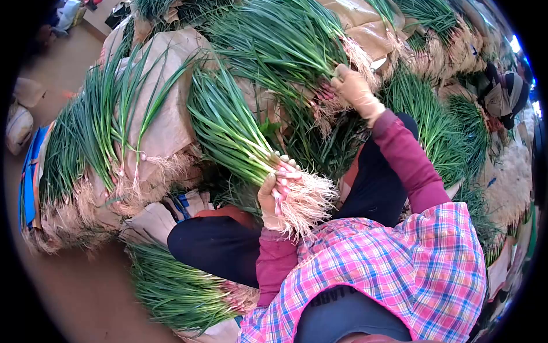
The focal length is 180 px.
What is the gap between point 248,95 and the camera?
53.8cm

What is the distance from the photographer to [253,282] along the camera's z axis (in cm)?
38.2

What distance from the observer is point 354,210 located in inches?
18.49

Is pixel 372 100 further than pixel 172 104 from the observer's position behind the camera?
No

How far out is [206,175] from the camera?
642mm

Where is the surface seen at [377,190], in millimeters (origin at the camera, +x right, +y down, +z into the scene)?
(281, 53, 423)

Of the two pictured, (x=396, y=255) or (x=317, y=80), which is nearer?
(x=396, y=255)

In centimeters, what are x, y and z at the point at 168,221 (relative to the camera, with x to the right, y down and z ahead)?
(-43.2, 20.9, 61.6)

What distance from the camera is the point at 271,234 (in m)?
0.378

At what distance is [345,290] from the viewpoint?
209mm

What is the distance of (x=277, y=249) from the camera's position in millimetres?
369

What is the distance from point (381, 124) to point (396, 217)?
0.886 ft

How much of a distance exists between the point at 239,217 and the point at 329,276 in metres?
0.390

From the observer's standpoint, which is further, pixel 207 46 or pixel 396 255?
pixel 207 46

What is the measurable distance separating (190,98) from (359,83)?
0.545 metres

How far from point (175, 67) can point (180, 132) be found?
0.269 meters

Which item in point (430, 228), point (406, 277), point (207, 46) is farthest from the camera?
point (207, 46)

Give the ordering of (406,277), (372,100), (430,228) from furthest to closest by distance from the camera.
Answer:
(372,100), (430,228), (406,277)

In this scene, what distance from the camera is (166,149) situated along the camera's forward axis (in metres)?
0.448

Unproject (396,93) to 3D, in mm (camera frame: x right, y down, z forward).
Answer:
(483, -302, 532)

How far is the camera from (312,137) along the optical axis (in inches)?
22.94

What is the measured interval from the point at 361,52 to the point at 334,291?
587 mm

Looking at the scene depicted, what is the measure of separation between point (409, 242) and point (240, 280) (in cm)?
36.9
